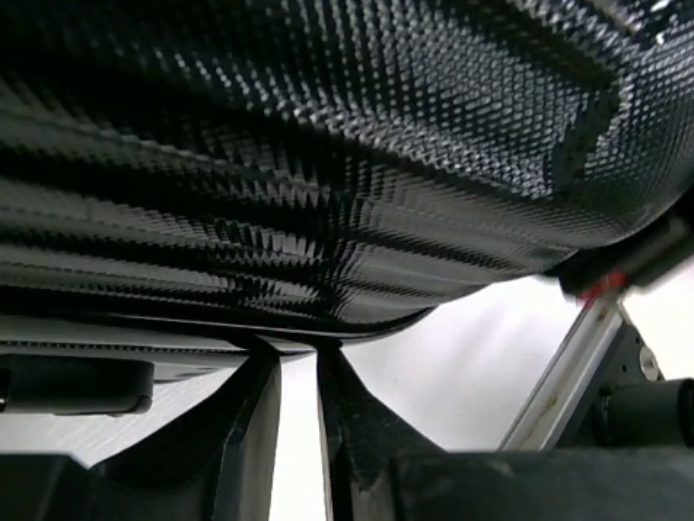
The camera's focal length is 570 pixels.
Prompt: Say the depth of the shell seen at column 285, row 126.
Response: The shell seen at column 285, row 126 sits about 6.4 centimetres away.

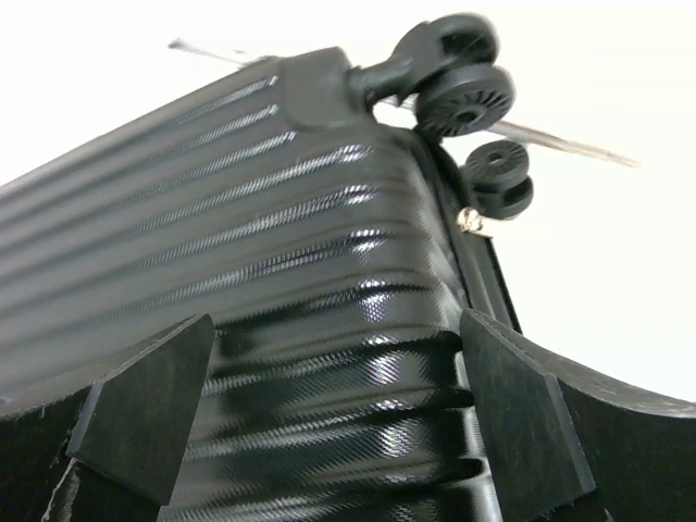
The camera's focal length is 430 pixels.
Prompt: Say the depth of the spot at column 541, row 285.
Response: The spot at column 541, row 285 sits about 32.4 centimetres away.

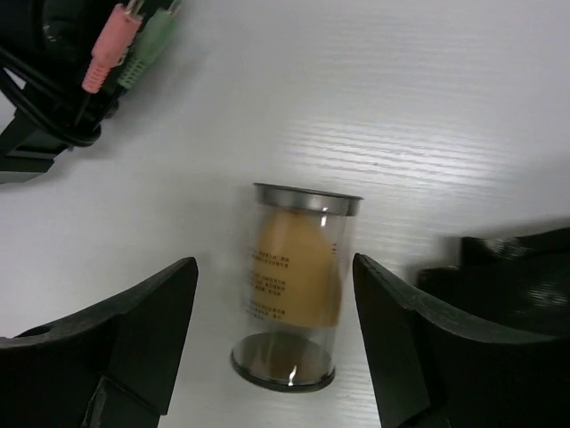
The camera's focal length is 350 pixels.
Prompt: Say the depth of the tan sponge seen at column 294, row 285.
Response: The tan sponge seen at column 294, row 285 sits about 13.9 centimetres away.

